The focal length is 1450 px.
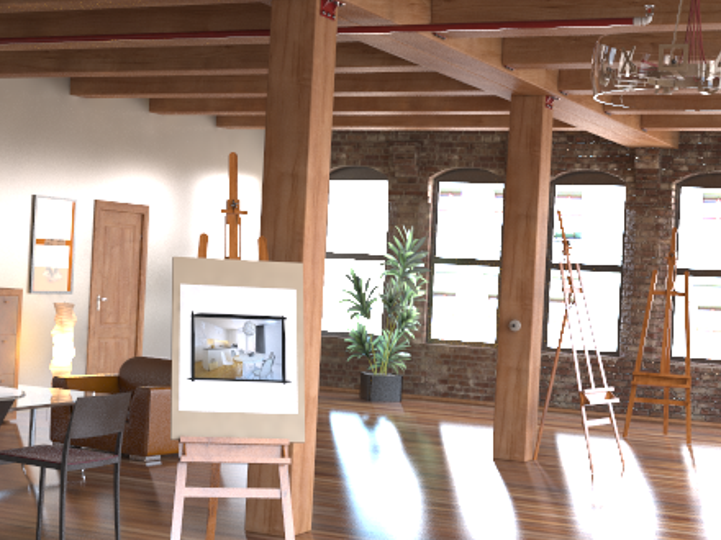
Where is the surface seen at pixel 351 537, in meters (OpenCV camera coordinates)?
(-0.05, 1.54, 8.37)

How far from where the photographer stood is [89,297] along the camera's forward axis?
48.2 feet

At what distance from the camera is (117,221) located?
49.6 ft

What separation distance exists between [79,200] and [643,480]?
6.27 meters

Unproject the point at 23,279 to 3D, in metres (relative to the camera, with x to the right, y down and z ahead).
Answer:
(-3.21, 0.09, 13.68)

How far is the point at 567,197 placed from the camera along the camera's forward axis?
17.3 metres

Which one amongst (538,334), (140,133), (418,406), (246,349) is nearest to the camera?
(246,349)

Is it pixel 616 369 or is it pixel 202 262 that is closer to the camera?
pixel 202 262

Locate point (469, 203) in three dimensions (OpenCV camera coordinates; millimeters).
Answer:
(1322, -810, 17824)

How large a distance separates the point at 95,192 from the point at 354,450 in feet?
13.9

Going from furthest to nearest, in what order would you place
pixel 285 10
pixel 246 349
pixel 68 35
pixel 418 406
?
pixel 418 406 > pixel 68 35 > pixel 285 10 > pixel 246 349

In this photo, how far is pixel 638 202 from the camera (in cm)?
1677

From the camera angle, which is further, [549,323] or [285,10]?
[549,323]

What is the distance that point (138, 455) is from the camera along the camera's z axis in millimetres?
10961

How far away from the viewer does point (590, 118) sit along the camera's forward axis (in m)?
13.9

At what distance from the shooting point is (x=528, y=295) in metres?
12.3

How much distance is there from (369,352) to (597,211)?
3.30 m

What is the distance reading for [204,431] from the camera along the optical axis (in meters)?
7.31

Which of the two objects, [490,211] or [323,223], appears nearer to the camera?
[323,223]

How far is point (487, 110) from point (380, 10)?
5328 mm

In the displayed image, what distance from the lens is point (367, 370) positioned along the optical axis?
714 inches

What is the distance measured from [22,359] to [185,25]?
15.6ft

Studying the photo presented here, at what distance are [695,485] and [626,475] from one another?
1.90 ft
